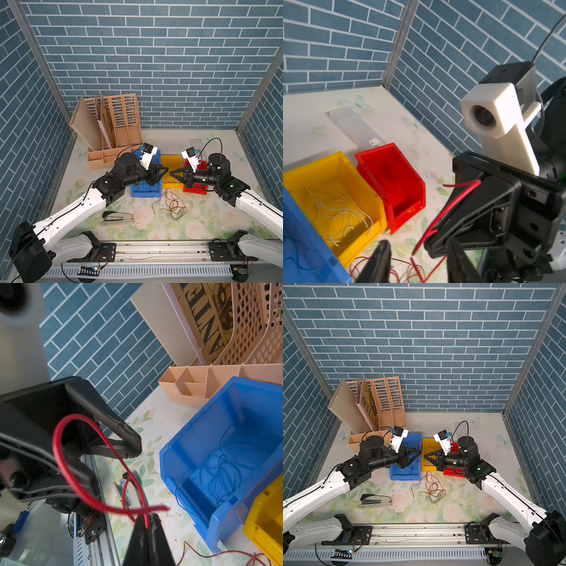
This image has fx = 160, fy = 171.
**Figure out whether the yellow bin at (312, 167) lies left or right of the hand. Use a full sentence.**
Measured against the claw, the yellow bin at (312, 167) lies left.

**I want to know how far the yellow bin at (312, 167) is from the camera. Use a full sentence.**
From the viewpoint of this photo, the yellow bin at (312, 167) is 29.6 cm away.

